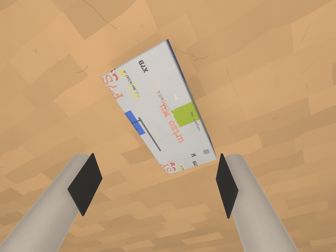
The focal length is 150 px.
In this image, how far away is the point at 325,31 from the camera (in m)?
0.132

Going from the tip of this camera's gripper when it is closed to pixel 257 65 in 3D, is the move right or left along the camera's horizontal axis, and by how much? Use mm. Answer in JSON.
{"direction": "right", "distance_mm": 93}

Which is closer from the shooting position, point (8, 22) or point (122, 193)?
point (8, 22)

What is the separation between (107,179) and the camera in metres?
0.244

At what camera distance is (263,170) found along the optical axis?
0.714 ft

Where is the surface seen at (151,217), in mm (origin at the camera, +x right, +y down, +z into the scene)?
(-32, 175, 292)

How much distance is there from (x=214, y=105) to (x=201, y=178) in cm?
12.1

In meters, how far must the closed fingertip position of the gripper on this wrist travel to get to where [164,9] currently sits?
0.130

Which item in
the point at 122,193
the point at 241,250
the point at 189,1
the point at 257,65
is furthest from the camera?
the point at 241,250

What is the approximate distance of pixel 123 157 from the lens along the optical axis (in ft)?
0.713

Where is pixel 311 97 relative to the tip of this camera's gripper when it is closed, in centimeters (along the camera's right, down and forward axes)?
(16.0, -5.5, 6.8)

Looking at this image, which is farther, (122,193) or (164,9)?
(122,193)

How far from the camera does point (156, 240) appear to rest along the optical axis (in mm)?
338

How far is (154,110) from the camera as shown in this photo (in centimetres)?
13.3

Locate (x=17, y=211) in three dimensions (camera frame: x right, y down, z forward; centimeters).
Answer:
(-30.1, 17.0, 30.4)

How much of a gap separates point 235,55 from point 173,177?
179mm

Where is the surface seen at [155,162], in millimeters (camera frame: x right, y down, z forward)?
(-18, 53, 220)

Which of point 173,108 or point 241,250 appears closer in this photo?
point 173,108

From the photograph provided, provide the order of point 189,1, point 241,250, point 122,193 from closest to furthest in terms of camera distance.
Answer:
point 189,1 < point 122,193 < point 241,250

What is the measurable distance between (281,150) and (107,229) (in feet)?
1.172

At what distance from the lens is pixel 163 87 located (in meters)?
0.122

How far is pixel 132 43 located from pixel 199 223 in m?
0.322

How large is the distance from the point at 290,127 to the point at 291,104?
0.030 m

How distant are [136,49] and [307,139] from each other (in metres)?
0.227

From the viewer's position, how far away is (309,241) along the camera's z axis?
31.0cm

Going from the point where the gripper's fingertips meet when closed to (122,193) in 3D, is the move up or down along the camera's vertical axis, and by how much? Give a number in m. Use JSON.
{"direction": "down", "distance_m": 0.090}

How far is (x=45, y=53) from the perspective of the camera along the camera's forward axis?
0.498 ft
